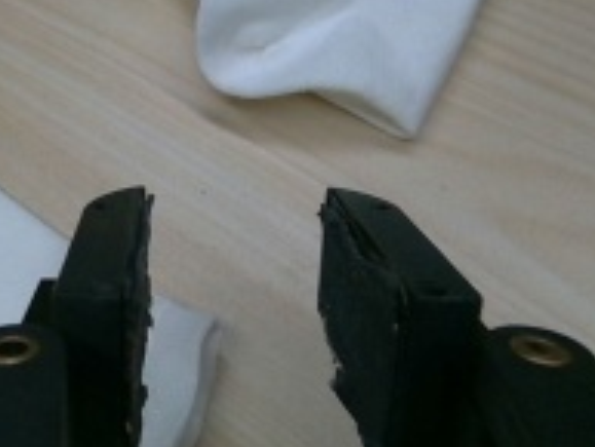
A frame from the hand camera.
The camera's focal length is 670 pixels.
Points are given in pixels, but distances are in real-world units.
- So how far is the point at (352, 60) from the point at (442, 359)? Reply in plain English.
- Taking depth into account, the point at (352, 60) and the point at (442, 359) are 13.6 centimetres apart.
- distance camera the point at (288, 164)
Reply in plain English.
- The point at (288, 164) sits 19.9 centimetres from the camera.
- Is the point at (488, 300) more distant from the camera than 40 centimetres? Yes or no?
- No.
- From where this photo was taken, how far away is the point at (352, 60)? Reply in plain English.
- The point at (352, 60) sits 19.8 centimetres from the camera.
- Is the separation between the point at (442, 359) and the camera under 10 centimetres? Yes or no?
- Yes.
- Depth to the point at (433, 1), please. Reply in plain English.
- Seen from the camera, the point at (433, 1) lies at a depth of 21.6 centimetres.
